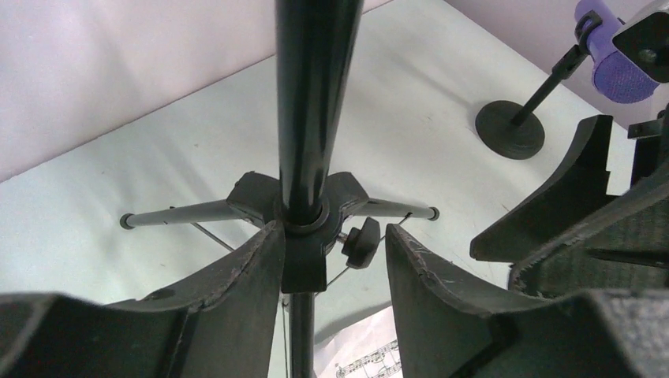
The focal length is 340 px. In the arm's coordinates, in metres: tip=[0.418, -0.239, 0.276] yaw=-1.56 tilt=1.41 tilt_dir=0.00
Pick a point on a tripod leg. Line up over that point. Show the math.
Tripod leg: at (379, 208)
Where the gripper would land: (331, 235)
Offset right in the image ≈ 0.090 m
Offset up in the image ≈ 0.146 m
Image right, in the arm's axes = (cos(yaw), sin(yaw)) = (cos(-1.56), sin(-1.56)) = (0.011, -1.000)
Image up, in the arm's axes = (-sin(yaw), cos(yaw)) = (1.000, 0.011)
Move = offset right × image right + offset up × image up = 0.090 × (0.011, -1.000) + 0.146 × (1.000, 0.011) = (0.147, -0.088) m
Goal = tip + move = (0.418, -0.239) + (0.147, -0.088) = (0.565, -0.327) m
Length of the move = √(0.147² + (-0.088)²) = 0.171 m
Lined up already (within 0.02 m)? 0.171 ≥ 0.02, so no
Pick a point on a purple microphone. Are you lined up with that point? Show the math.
Purple microphone: at (621, 82)
Where the gripper would land: (331, 235)
Offset right in the image ≈ 0.262 m
Offset up in the image ≈ 0.173 m
Image right, in the arm's axes = (cos(yaw), sin(yaw)) = (cos(-1.56), sin(-1.56)) = (0.011, -1.000)
Image up, in the arm's axes = (-sin(yaw), cos(yaw)) = (1.000, 0.011)
Move = offset right × image right + offset up × image up = 0.262 × (0.011, -1.000) + 0.173 × (1.000, 0.011) = (0.176, -0.260) m
Goal = tip + move = (0.418, -0.239) + (0.176, -0.260) = (0.594, -0.499) m
Length of the move = √(0.176² + (-0.260)²) = 0.314 m
Lined up (within 0.02 m)? 0.314 ≥ 0.02, so no
